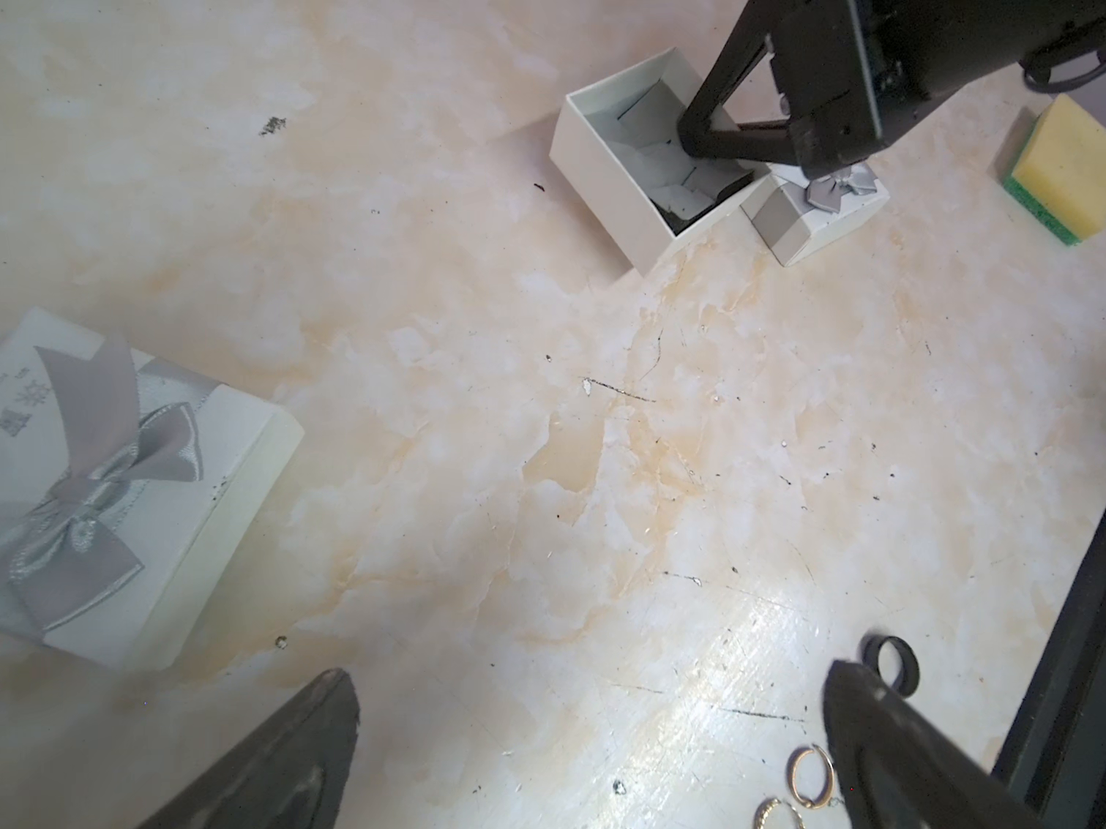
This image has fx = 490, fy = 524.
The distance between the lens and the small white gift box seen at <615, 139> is 0.236 meters.
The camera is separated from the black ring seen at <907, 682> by 0.215 meters.
